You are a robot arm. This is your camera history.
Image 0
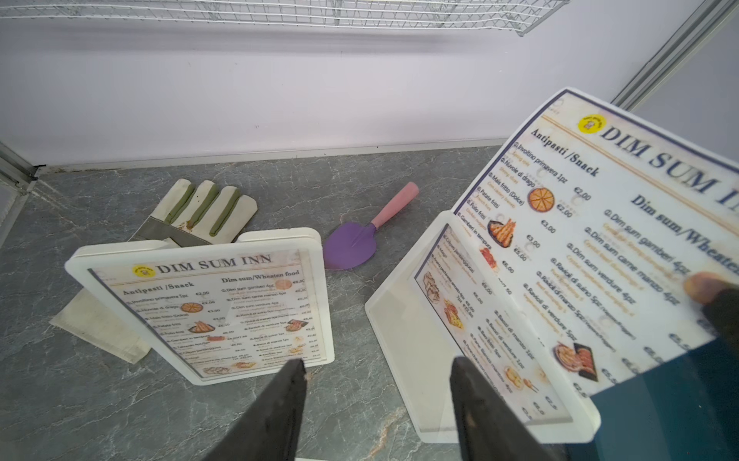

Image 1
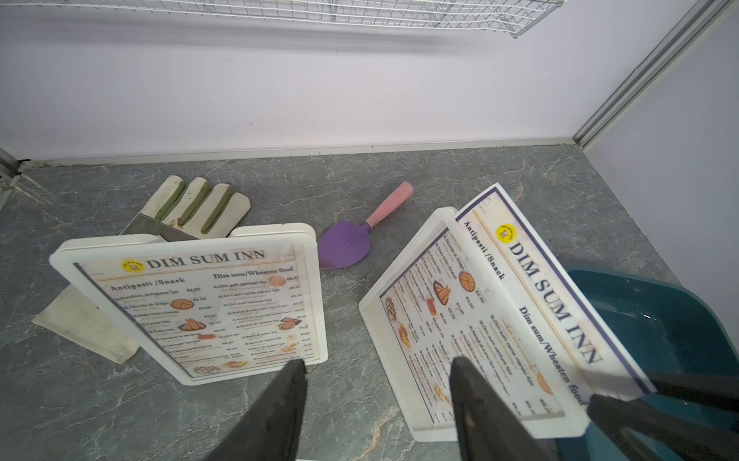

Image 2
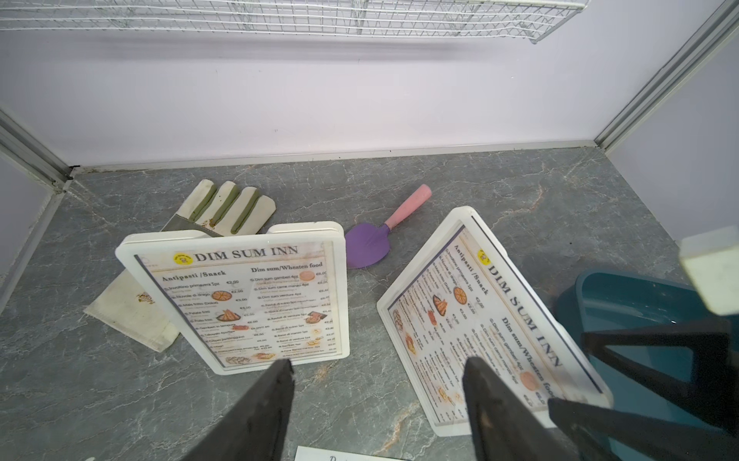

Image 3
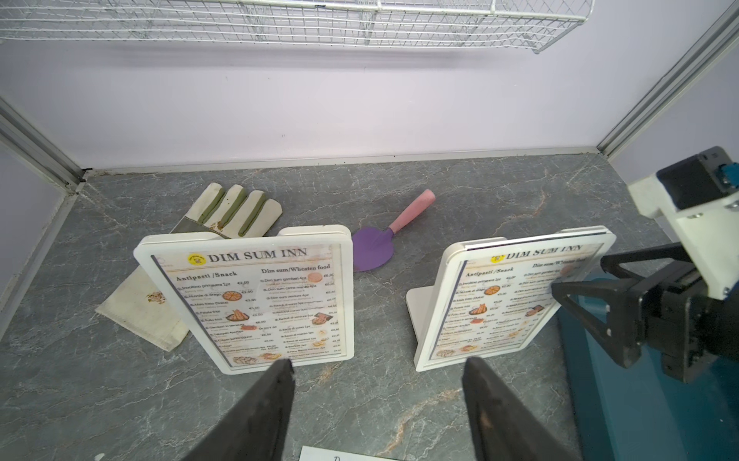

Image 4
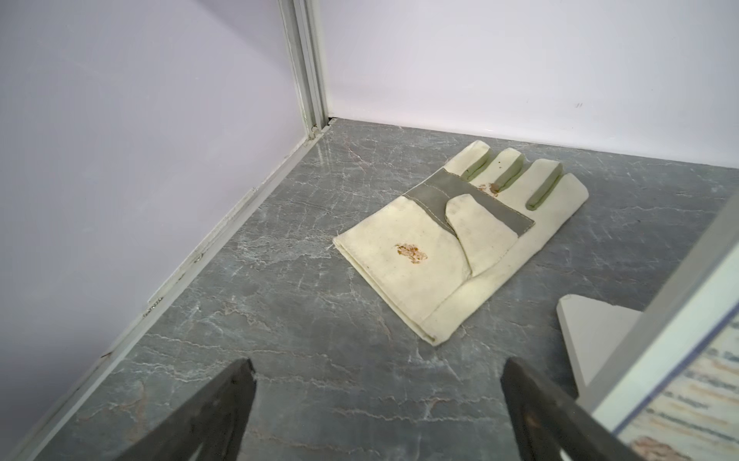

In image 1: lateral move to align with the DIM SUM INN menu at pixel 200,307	Left 6 in
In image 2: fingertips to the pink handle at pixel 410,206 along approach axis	15 in
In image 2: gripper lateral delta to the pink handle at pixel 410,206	Right 3 in
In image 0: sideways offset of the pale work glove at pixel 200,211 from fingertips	Left 11 in
